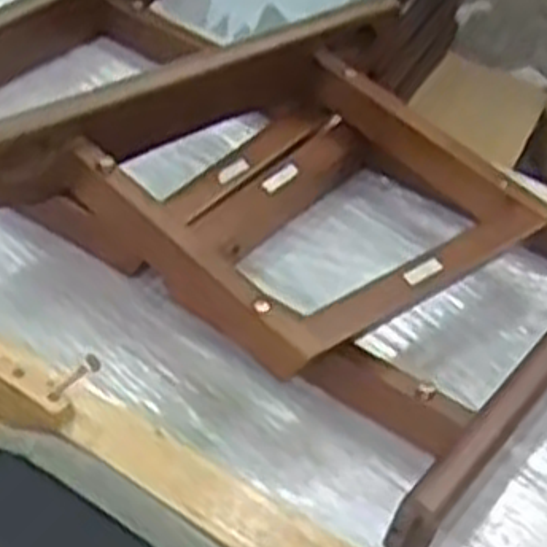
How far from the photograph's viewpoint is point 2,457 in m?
0.734

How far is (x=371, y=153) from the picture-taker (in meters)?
1.053

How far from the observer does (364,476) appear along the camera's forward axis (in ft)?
2.691

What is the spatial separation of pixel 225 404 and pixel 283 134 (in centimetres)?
27.8

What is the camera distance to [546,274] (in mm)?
994

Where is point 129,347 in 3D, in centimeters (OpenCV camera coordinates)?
(-11.0, 5.7, 90.0)

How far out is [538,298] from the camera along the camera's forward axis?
3.233ft

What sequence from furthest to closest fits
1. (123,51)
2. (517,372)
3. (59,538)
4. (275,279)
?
1. (123,51)
2. (275,279)
3. (517,372)
4. (59,538)

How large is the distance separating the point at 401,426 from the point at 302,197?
0.256 meters

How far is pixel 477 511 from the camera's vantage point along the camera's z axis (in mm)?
818

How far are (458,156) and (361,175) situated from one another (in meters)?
0.112

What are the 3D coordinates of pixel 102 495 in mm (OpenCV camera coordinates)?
(-106, 138, 723)

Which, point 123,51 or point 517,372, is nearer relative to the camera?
point 517,372

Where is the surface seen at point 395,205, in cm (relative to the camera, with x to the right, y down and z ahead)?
(11.1, -6.2, 104.9)

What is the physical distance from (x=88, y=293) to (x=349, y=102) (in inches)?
11.60

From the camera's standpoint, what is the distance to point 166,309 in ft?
3.028

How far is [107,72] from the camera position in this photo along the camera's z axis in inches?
45.81

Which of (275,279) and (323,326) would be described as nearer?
(323,326)

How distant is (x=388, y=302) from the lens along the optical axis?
0.840m

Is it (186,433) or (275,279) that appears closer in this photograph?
(186,433)

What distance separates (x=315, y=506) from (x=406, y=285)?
176mm

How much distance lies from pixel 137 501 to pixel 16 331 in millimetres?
231

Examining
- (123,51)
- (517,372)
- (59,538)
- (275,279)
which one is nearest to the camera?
(59,538)
